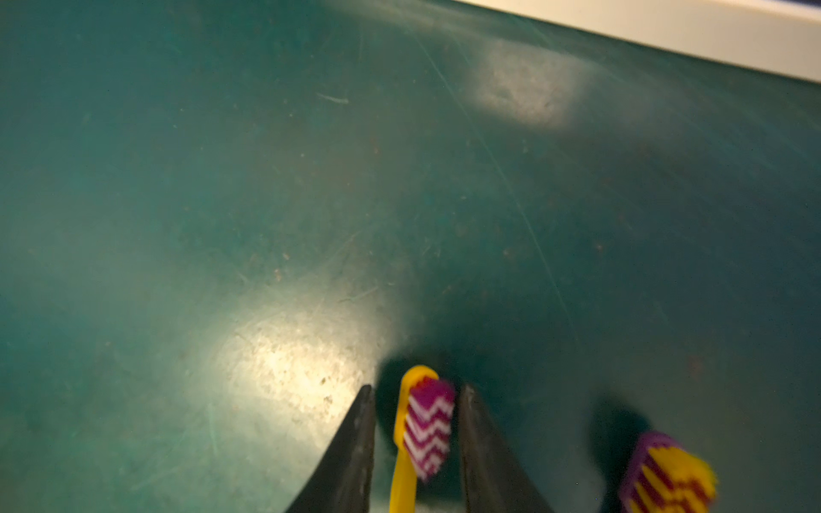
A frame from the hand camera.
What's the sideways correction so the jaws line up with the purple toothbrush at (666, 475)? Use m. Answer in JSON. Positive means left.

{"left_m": -0.067}

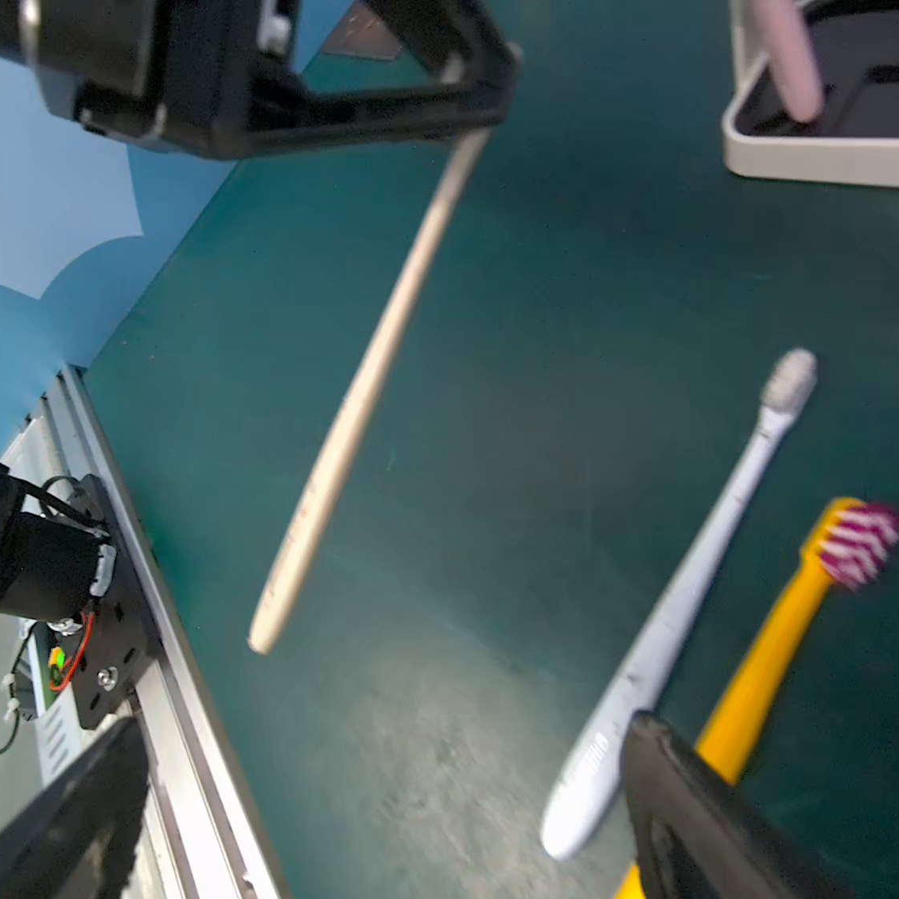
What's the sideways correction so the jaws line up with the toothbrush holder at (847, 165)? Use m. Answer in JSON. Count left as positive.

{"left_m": -0.188}

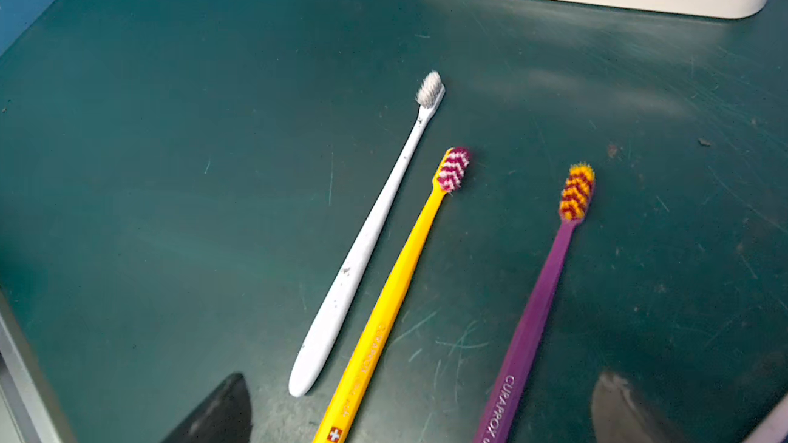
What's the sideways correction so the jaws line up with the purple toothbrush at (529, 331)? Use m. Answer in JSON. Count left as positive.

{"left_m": -0.052}

